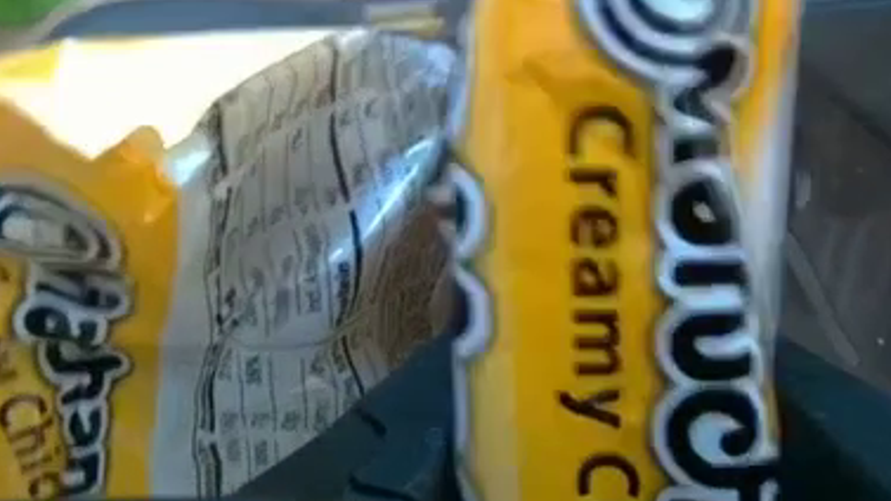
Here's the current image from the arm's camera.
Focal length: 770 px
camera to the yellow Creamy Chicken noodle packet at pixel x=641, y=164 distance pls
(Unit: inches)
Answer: 2.5 inches
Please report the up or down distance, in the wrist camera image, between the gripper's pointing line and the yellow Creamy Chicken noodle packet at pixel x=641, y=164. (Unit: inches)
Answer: up: 1.5 inches
